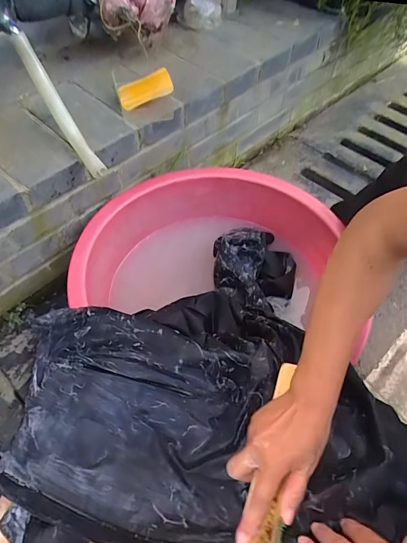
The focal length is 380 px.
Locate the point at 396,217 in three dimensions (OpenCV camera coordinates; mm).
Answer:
(191, -54, 377)

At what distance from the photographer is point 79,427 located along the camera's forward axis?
21.15 inches

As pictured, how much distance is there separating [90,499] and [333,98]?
4.055ft

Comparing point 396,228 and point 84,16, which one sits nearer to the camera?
point 396,228

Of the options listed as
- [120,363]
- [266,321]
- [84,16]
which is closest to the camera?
[120,363]

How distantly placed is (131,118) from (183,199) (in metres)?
0.21

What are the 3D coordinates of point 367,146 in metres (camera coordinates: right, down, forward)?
(0.482, -0.367, 1.116)

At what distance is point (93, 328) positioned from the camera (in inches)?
22.09

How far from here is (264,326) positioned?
61.2 cm

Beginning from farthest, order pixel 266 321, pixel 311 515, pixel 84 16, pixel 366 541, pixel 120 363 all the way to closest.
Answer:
pixel 84 16, pixel 266 321, pixel 120 363, pixel 311 515, pixel 366 541

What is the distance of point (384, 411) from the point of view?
0.48 m

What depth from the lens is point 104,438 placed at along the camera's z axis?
0.53m

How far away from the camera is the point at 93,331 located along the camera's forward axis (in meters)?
0.56

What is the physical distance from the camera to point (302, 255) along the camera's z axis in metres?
0.91

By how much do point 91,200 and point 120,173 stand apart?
0.259 ft

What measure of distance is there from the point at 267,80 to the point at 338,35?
0.945 feet

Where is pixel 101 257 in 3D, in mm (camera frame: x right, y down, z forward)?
(-196, -28, 732)

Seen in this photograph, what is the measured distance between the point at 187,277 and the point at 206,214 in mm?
153

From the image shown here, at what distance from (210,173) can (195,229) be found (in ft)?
0.43

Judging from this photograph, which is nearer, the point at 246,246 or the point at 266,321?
the point at 266,321

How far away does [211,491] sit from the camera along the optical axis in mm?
480

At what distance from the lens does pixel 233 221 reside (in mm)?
889
